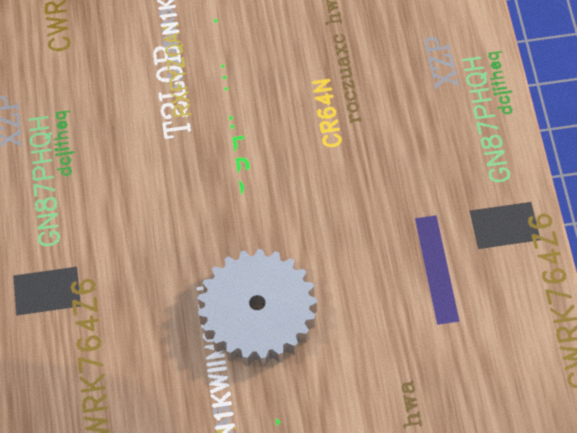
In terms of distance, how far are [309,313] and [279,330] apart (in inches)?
0.61

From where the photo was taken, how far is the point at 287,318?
691mm

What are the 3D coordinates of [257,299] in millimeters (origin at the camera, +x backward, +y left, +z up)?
(-701, 14, -37)

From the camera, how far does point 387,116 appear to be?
0.749 metres

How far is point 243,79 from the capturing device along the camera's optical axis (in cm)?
76.0

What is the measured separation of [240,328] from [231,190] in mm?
75

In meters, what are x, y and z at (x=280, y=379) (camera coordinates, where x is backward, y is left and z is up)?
(-0.689, 0.003, -0.072)

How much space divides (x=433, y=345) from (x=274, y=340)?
71 mm

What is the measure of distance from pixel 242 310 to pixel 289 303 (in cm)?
2.1

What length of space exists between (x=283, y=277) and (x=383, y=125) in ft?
0.318

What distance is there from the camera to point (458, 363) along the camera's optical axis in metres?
0.691

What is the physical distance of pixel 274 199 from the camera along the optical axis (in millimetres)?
730

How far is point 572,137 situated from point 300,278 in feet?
3.565

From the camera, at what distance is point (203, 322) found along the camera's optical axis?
0.699 meters

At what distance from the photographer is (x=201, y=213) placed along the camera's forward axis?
2.386 feet

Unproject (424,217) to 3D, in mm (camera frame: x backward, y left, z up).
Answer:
(-724, -63, -1)

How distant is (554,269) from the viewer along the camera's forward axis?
711 millimetres

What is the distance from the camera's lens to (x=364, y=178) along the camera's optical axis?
73.4 centimetres
